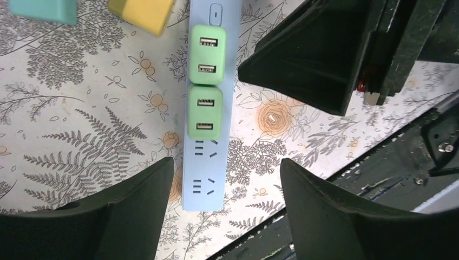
Question: Out of reach or not: with a 40 millimetres straight-line reach from the fingertips, is the light blue power strip at 204,158 out of reach? Yes or no?
Answer: yes

Question: From the wrist camera's view, toward which side should the yellow plug at 145,13 be moved to get in line with the gripper?
Answer: right

Question: In the image, should the yellow plug at 145,13 move up or down to reach the light blue power strip at 204,158?
Answer: down

